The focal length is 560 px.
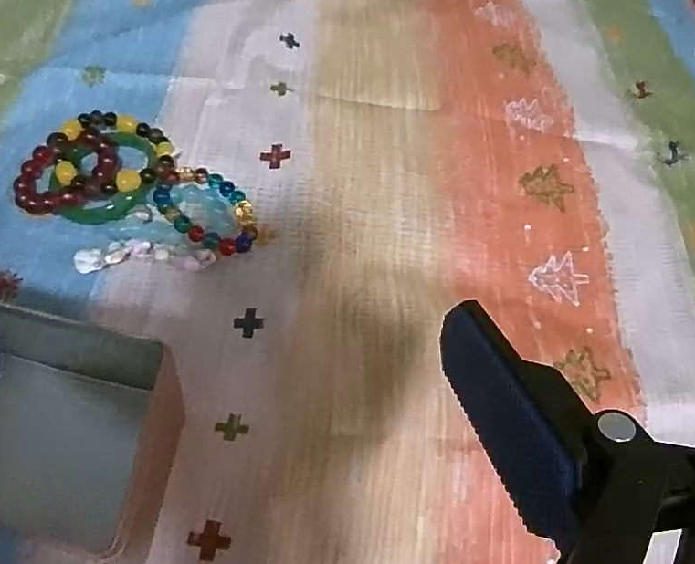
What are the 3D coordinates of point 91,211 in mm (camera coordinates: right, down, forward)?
(-149, -38, 304)

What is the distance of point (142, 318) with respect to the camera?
282 millimetres

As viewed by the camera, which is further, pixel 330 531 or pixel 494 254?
pixel 494 254

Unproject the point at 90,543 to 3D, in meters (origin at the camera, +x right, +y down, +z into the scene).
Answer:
(-0.107, 0.126, 0.219)

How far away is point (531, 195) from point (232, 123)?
0.20 m

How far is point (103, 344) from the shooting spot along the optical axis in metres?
0.22

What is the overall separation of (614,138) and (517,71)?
9.7 centimetres

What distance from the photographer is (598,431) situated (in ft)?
0.26

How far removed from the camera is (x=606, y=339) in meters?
0.32

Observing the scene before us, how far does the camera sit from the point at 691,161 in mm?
411

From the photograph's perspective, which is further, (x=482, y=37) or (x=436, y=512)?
(x=482, y=37)

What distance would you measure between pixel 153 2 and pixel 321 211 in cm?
25.5

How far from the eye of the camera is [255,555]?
0.23m

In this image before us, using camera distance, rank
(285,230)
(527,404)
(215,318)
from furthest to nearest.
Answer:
(285,230)
(215,318)
(527,404)

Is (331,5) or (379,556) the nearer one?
(379,556)

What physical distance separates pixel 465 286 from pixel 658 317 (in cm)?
13.9

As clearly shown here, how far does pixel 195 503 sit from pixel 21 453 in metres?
0.09

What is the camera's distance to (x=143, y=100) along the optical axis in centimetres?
35.2

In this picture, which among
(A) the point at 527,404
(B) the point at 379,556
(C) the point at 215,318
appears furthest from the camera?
(C) the point at 215,318

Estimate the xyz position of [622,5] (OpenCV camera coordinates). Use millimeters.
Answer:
(322, -278, 517)

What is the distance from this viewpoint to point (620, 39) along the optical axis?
1.585 feet

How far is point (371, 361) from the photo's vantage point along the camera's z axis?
0.29 m
